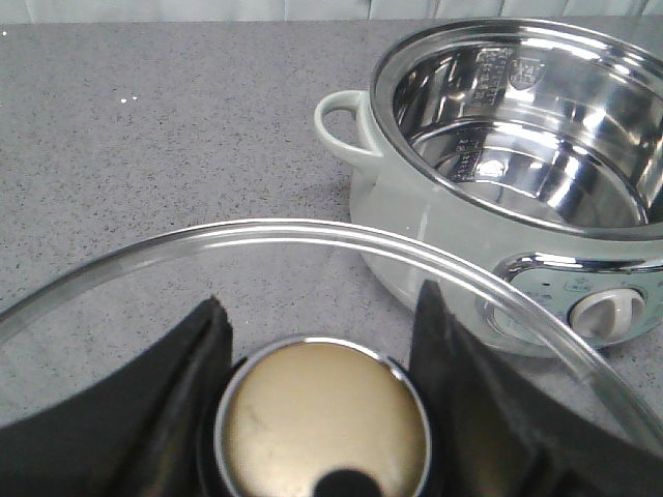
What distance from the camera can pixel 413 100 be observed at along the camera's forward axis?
1.304 feet

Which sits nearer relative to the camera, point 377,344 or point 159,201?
point 377,344

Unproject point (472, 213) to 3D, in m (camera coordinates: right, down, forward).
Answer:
(0.073, -0.006, 0.266)

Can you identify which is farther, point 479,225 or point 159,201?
point 159,201

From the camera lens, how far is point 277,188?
0.459 m

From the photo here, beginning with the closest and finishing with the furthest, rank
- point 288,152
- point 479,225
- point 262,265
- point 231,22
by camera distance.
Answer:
point 479,225
point 262,265
point 288,152
point 231,22

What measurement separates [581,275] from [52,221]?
1.287ft

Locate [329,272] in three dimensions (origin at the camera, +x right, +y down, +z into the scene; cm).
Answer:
(-0.2, 3.7, 39.5)

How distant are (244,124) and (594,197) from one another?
0.331m

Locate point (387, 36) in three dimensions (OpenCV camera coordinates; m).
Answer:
(0.073, -0.249, 0.673)

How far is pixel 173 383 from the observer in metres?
0.085

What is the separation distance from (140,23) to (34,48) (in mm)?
130

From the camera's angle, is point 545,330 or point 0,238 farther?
point 0,238

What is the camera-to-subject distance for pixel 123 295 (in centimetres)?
37.2

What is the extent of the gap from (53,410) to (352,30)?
676mm

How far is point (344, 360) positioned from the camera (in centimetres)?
10.4

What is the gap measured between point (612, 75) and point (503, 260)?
214 mm

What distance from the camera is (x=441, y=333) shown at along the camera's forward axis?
0.109 meters

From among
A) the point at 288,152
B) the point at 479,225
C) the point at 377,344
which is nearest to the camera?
the point at 479,225

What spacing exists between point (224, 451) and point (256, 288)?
0.967 ft

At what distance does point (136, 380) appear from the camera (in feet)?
0.268

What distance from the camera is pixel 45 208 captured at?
43.1 cm

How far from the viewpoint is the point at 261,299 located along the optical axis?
0.374m
